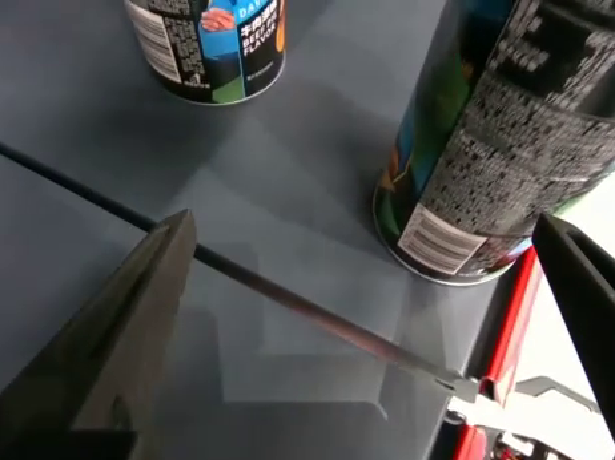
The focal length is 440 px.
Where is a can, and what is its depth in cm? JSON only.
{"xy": [212, 40], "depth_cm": 17.7}
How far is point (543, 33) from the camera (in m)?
0.084
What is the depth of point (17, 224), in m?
0.178
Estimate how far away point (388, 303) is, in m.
0.172
